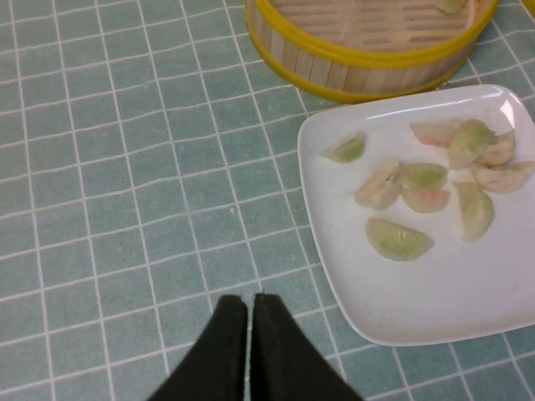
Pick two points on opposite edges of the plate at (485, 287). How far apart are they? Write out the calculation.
True span ≈ 23.9 cm
Edge pixels: (426, 93), (469, 338)
Span in pixels = √((469 - 426)² + (338 - 93)²) = 249 px
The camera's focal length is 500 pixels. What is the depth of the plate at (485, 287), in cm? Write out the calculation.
Depth = focal length × true span / span in pixels = 500 × 23.9 / 249 = 48.0 cm
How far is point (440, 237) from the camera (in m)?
0.462
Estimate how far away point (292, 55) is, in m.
0.497
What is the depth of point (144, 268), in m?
0.458
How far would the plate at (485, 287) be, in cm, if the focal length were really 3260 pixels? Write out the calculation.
Depth = focal length × true span / span in pixels = 3260 × 23.9 / 249 = 312.9 cm
